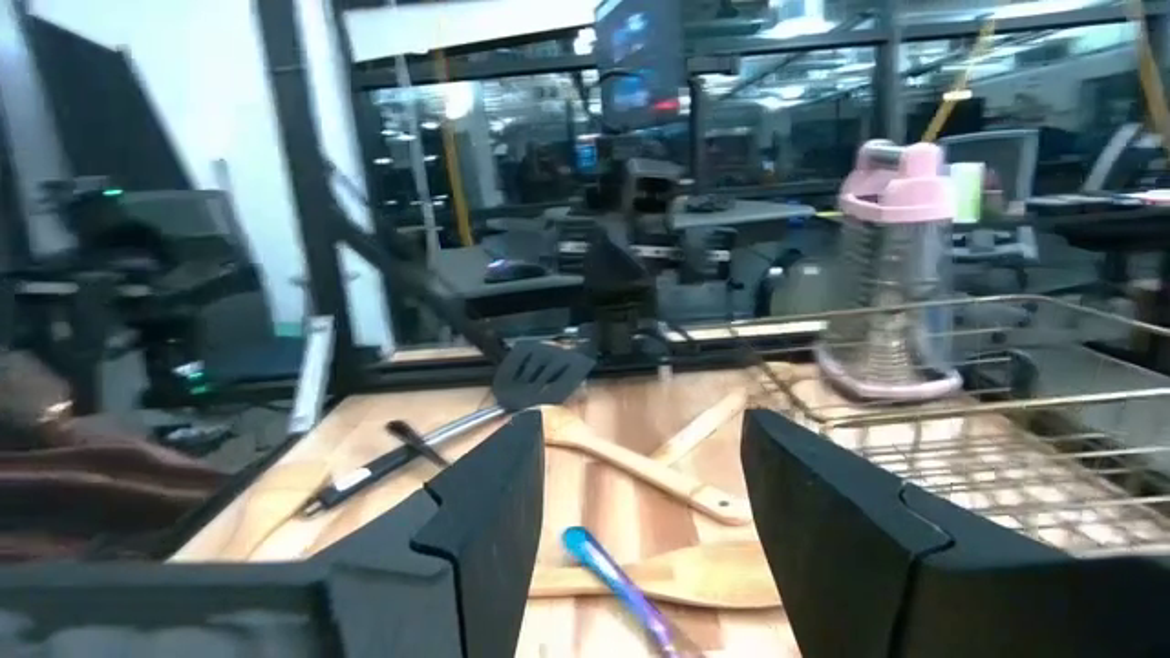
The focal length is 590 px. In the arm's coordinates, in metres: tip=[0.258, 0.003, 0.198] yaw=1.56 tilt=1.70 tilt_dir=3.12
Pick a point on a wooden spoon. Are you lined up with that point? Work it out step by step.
Wooden spoon: at (717, 574)
Going straight down, the gripper lands: below the picture
Offset right in the picture ≈ 0.048 m
Offset up in the picture ≈ 0.228 m
Picture right, in the arm's axes = (cos(yaw), sin(yaw)) = (cos(1.56), sin(1.56)) = (0.011, 1.000)
Picture up, in the arm's axes = (-sin(yaw), cos(yaw)) = (-1.000, 0.011)
Move = offset right × picture right + offset up × picture up = 0.048 × (0.011, 1.000) + 0.228 × (-1.000, 0.011) = (-0.227, 0.051) m
Goal = tip + move = (0.258, 0.003) + (-0.227, 0.051) = (0.031, 0.054) m
Distance to move = √((-0.227)² + 0.051²) = 0.233 m
Lined up (within 0.02 m)? 0.233 ≥ 0.02, so no
